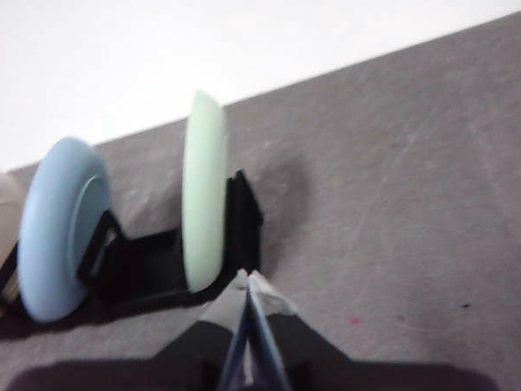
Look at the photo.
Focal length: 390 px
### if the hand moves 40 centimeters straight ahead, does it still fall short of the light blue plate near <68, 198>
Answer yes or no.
no

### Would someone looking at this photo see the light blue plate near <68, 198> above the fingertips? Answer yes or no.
yes

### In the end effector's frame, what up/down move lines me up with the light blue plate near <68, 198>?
down 4.9 centimeters

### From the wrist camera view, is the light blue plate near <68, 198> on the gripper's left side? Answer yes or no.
yes

